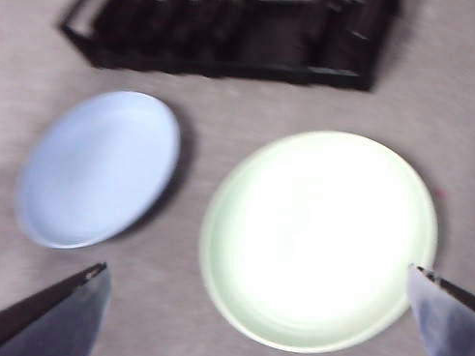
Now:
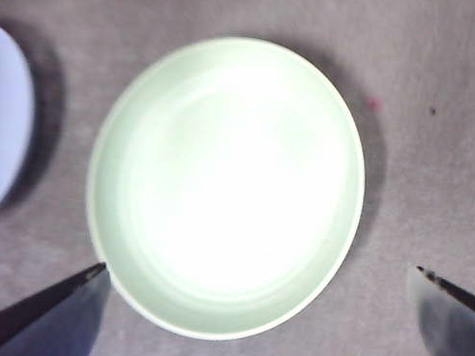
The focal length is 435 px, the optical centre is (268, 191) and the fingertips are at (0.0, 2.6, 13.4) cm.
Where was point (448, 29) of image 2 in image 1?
out of view
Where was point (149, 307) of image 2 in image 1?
[236, 317]
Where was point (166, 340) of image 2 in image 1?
[244, 349]
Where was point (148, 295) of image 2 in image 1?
[235, 310]
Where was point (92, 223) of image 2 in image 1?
[204, 249]
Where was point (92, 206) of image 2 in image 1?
[206, 237]
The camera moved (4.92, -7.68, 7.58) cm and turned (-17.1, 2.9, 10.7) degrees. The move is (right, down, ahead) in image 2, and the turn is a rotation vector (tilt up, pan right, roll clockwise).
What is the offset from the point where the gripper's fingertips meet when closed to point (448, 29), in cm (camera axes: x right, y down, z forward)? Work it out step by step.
In image 1: out of view, so can't triangulate
Estimated depth ≈ 27.9 cm
Right of the camera ≈ 11.4 cm
Down from the camera ≈ -10.3 cm
Offset = (right, down, depth) − fingertips = (11.4, -10.3, 27.9) − (0.0, 2.6, 13.4) = (11.4, -12.9, 14.5) cm
Between the fingers? no
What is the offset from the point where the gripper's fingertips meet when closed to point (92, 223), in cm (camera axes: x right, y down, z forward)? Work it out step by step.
In image 1: (204, 249)
Lens distortion: small
With the camera's turn undone = (204, 249) rotated by (17.1, -2.9, -10.7) degrees = (181, 132)
Disparity in y = 132 − 223 = -91 px
Pixels from centre = 132 − 191 = -59 px
Depth = (focal length × move down − pixels from centre × move ahead) ÷ disparity = (435 × (-7.68) − (-59) × 7.58) ÷ (-91) = (-3340.8 − (-447.22)) ÷ (-91) = -2893.58 ÷ (-91) = 31.8 cm
Right of the camera = (x − centre x) × depth ÷ focal length = (92 − 268) × 31.8 ÷ 435 = -12.9 cm
Down from the camera = (y − centre y) × depth ÷ focal length = (223 − 191) × 31.8 ÷ 435 = 2.3 cm
Offset = (right, down, depth) − fingertips = (-12.9, 2.3, 31.8) − (0.0, 2.6, 13.4) = (-12.9, -0.3, 18.4) cm
Between the fingers? no
